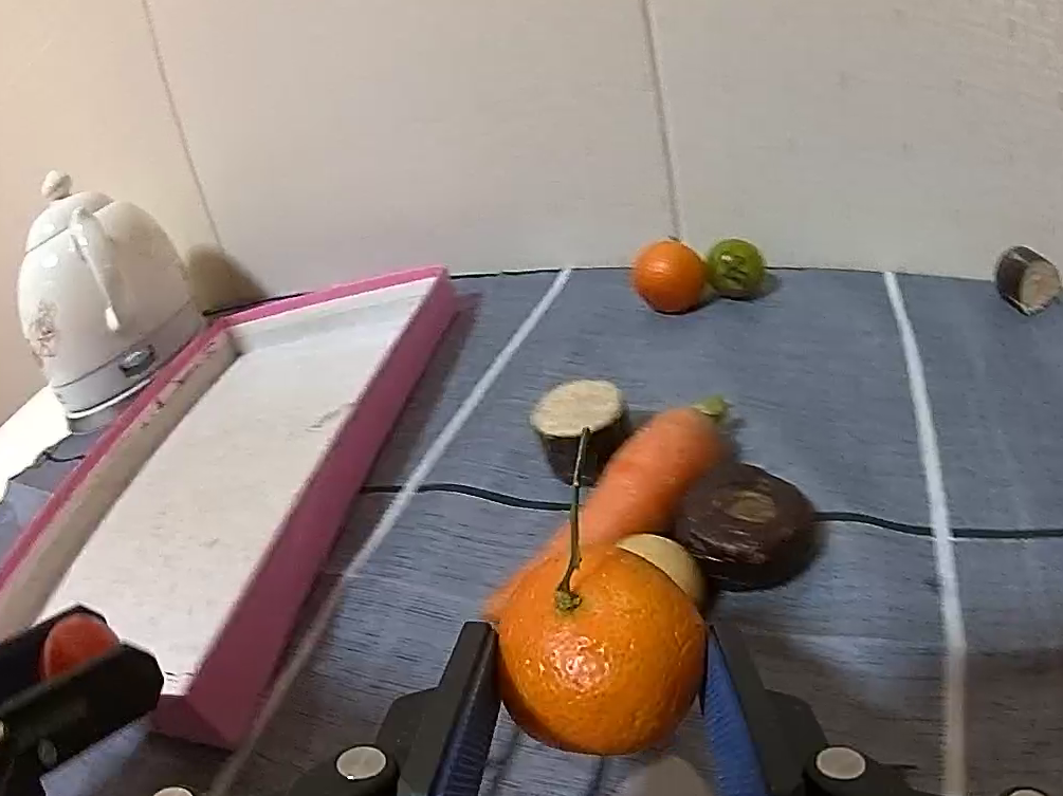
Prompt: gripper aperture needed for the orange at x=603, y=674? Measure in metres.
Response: Best guess: 0.035 metres.

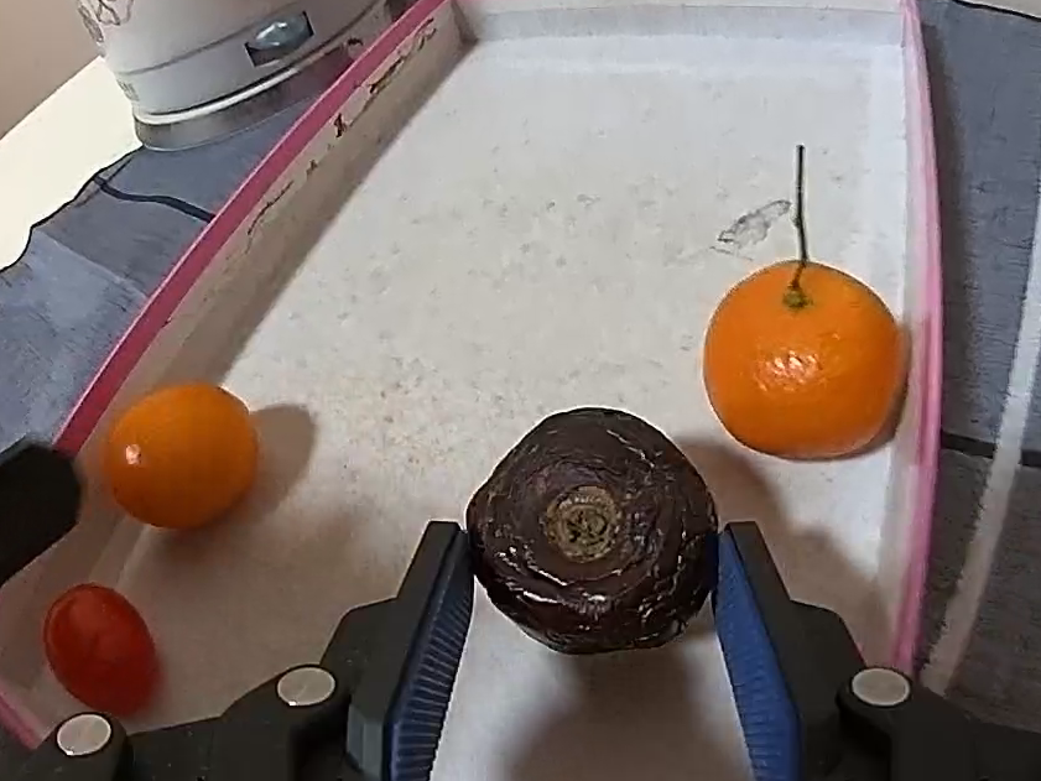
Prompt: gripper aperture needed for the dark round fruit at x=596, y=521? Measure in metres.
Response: Best guess: 0.040 metres.

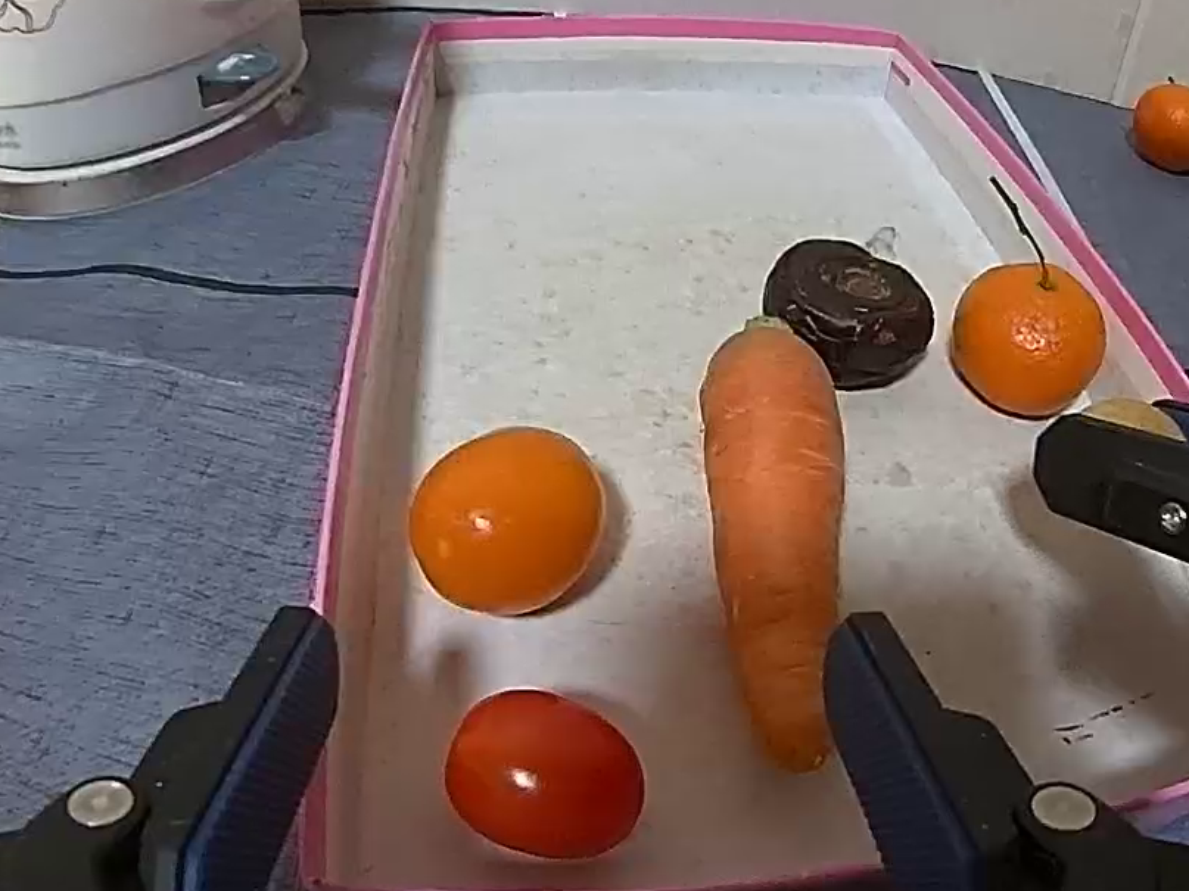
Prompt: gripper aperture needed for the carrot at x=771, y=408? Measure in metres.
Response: Best guess: 0.023 metres.

